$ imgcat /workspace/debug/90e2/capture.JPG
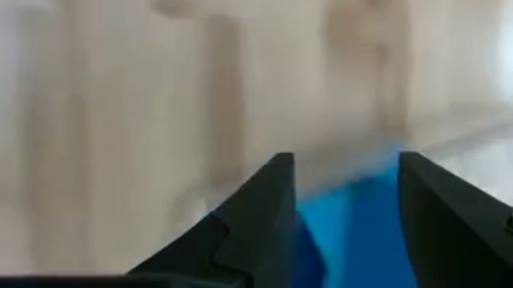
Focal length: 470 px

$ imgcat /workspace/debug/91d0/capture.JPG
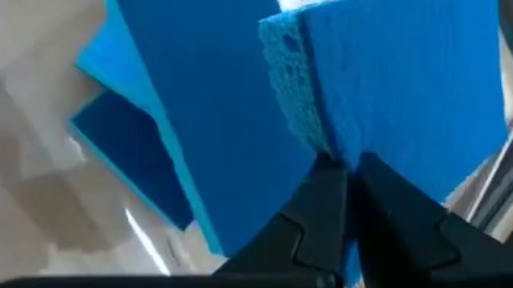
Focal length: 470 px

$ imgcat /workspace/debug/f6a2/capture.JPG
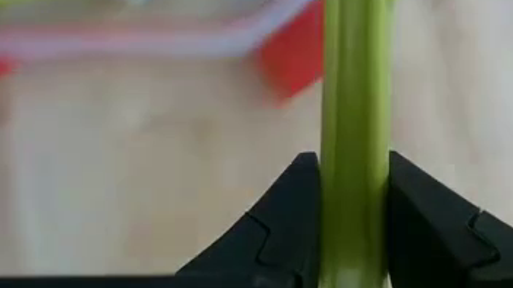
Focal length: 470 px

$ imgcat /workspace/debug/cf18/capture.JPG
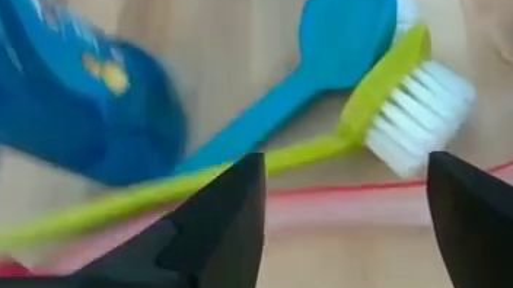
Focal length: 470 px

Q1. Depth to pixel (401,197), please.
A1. Approximately 15.7 cm.

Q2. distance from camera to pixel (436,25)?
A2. Approximately 17.5 cm.

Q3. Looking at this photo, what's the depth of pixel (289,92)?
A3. Approximately 18.0 cm.

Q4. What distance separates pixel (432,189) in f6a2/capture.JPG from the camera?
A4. Approximately 8.3 cm.

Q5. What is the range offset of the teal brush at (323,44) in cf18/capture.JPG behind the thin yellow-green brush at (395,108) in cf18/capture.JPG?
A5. Approximately 3.4 cm.

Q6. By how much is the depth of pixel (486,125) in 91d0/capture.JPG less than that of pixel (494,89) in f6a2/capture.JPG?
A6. 13.0 cm.

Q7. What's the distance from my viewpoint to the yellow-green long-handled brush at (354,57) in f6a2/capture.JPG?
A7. Approximately 9.1 cm.

